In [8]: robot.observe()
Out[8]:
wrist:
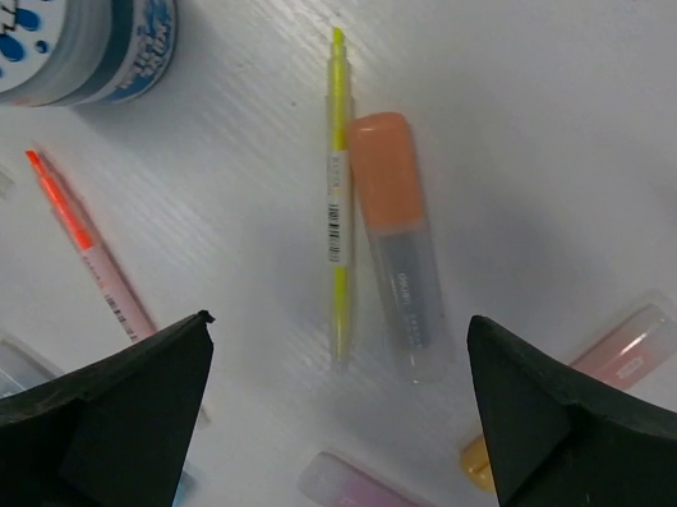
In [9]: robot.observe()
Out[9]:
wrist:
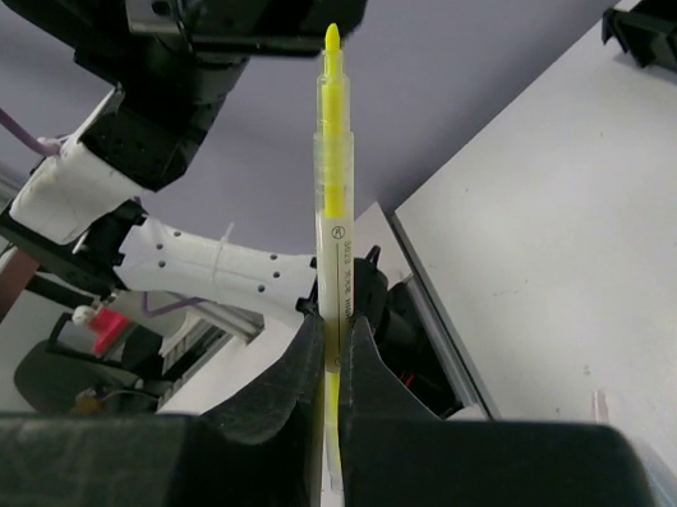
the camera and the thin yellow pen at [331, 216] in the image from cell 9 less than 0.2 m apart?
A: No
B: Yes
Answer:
B: Yes
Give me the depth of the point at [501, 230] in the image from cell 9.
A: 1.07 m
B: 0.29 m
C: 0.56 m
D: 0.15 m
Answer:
C: 0.56 m
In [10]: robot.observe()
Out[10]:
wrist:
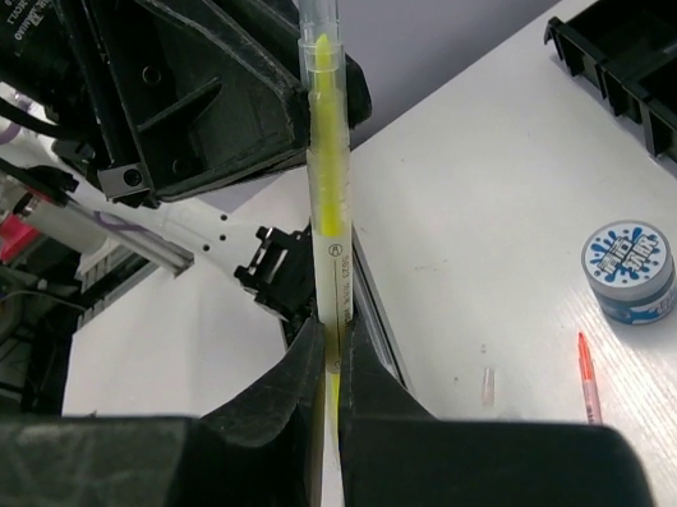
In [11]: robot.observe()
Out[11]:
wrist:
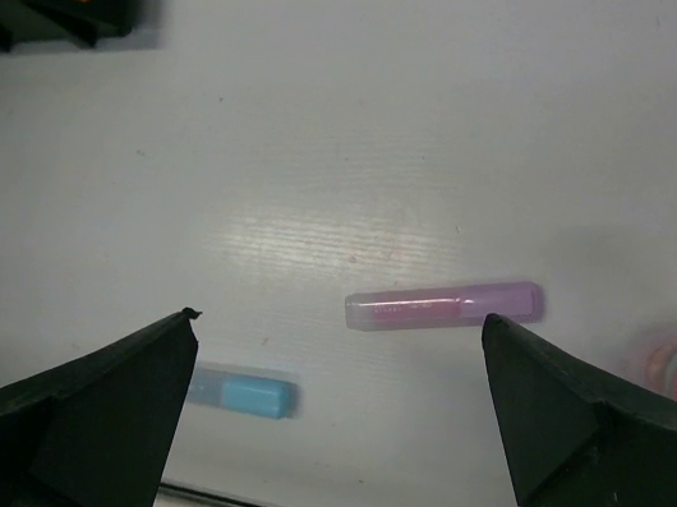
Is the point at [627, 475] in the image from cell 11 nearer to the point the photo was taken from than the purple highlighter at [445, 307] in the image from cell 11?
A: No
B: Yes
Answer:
B: Yes
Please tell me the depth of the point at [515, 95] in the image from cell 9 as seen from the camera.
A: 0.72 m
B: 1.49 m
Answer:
A: 0.72 m
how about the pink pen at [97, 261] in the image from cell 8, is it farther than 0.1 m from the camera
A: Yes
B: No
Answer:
A: Yes
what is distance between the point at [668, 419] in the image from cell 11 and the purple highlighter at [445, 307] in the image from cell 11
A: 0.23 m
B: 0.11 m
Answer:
A: 0.23 m
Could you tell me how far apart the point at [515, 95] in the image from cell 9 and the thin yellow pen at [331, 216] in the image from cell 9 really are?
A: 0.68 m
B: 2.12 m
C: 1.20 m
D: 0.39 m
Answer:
A: 0.68 m
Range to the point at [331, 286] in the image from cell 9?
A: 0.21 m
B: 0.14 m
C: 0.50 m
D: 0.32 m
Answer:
B: 0.14 m
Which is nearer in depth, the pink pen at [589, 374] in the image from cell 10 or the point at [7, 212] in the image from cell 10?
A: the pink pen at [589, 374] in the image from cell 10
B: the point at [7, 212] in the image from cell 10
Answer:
A: the pink pen at [589, 374] in the image from cell 10
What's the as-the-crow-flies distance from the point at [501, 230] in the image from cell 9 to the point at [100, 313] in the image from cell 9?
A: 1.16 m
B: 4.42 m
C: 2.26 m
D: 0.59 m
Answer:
A: 1.16 m
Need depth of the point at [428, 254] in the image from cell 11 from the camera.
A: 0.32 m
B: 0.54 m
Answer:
A: 0.32 m
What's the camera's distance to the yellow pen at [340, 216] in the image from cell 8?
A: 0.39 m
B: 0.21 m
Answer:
B: 0.21 m
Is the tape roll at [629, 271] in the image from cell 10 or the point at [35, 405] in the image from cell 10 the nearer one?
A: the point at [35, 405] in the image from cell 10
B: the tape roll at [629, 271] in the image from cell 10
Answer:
B: the tape roll at [629, 271] in the image from cell 10
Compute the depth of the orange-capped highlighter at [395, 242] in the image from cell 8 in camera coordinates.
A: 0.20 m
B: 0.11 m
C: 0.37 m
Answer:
A: 0.20 m
